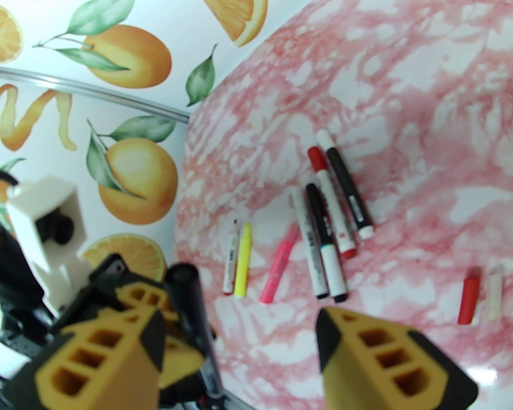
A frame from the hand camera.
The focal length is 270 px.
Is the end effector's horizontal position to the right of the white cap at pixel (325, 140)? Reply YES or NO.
NO.
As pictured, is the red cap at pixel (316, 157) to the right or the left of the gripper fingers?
Right.
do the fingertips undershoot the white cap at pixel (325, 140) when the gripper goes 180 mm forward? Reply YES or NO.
YES.
